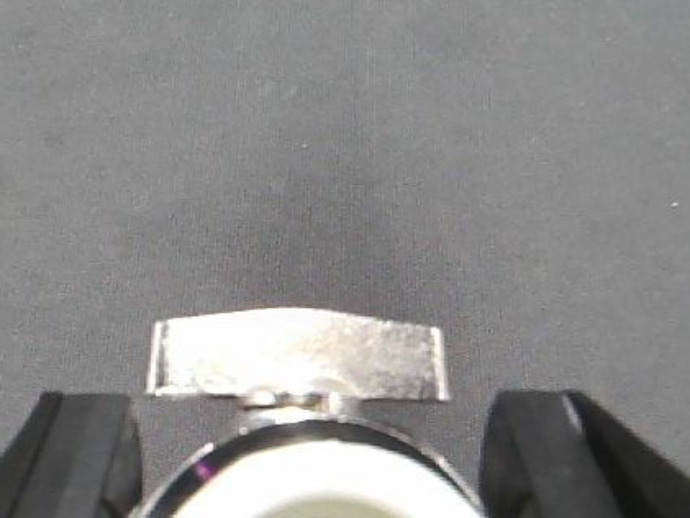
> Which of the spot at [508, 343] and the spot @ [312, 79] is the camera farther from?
The spot @ [312, 79]
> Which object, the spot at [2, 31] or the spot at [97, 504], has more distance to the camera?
The spot at [2, 31]
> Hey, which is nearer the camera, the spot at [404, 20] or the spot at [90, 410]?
The spot at [90, 410]
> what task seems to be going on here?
maybe picking up a shiny metal object
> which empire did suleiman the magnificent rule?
he ruled the ottoman empire.
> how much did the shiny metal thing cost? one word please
unknown
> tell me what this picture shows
a shiny silver metal piece attached to a round object with a dark rim and a white middle sits between two dark gripper fingers, over a plain dark grey surface.
